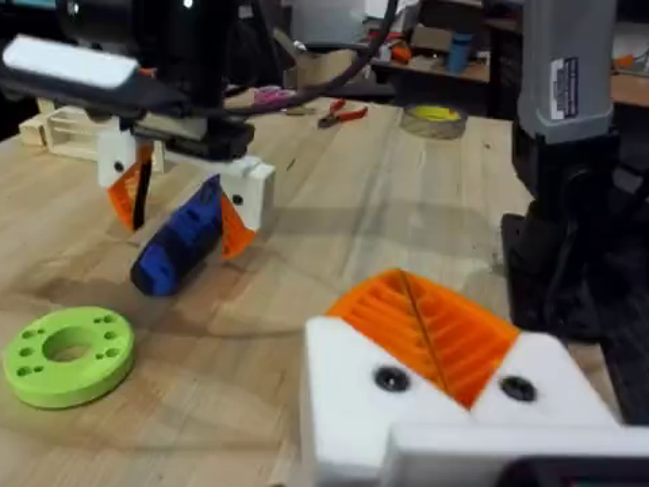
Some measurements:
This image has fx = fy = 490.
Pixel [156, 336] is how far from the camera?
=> ~386 mm.
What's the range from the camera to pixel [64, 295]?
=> ~416 mm.
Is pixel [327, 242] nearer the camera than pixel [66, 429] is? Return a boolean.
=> False
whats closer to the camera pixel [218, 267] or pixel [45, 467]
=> Pixel [45, 467].
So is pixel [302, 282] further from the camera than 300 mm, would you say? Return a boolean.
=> True
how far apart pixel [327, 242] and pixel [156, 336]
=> ~211 mm.
